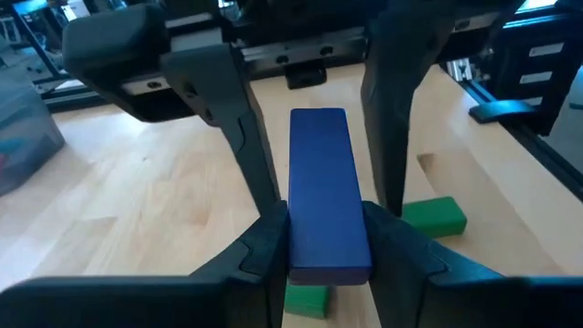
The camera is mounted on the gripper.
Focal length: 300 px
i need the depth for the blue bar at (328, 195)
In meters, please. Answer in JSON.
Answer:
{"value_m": 0.100}
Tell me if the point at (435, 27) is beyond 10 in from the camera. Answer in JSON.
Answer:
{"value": false}
